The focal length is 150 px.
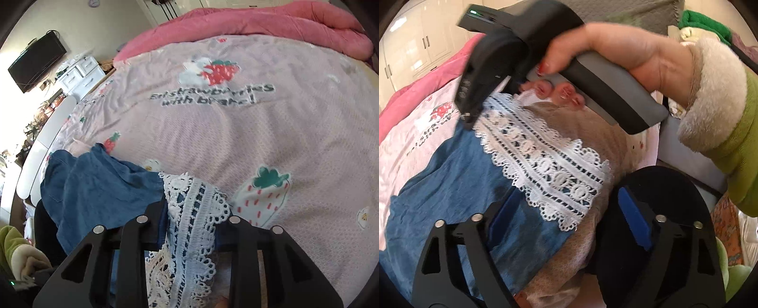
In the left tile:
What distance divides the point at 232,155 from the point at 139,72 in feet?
1.676

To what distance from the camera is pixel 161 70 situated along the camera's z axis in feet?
1.264

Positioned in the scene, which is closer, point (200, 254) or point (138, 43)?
point (200, 254)

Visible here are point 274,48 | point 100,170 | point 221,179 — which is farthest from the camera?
point 274,48

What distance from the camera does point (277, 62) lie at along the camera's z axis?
21.6 cm

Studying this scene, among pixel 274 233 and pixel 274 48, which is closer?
pixel 274 233

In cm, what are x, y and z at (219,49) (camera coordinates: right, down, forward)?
(9.0, -30.5, 32.8)

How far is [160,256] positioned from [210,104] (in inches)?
8.29

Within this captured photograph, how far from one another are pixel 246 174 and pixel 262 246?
3.04 inches

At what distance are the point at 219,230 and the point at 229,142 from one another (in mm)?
109

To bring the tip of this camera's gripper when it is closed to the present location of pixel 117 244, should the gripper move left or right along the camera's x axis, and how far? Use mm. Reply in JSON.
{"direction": "left", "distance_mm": 42}

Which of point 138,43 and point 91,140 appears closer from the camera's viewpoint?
point 91,140

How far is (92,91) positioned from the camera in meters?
0.698

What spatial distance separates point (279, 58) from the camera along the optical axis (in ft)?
0.728

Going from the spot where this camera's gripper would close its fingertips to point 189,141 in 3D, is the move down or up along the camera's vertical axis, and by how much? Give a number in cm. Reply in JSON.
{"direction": "up", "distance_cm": 5.5}

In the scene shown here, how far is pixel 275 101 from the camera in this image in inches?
6.59

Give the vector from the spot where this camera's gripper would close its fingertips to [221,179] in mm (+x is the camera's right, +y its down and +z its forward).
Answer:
(32, -13, 12)

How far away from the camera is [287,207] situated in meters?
0.098

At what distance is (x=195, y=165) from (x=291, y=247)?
0.128m

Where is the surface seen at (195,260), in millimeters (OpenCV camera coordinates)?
(5, 68, 77)

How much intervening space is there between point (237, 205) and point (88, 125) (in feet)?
1.646

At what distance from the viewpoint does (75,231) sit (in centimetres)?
16.8

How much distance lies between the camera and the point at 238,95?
0.202 meters

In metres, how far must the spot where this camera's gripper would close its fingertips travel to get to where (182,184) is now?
0.032

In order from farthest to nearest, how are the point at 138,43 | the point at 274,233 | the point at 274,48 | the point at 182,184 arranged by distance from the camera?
the point at 138,43
the point at 274,48
the point at 182,184
the point at 274,233

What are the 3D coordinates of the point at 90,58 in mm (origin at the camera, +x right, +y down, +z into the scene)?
(-1170, -1171, 1142)

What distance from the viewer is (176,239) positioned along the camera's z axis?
0.269 ft
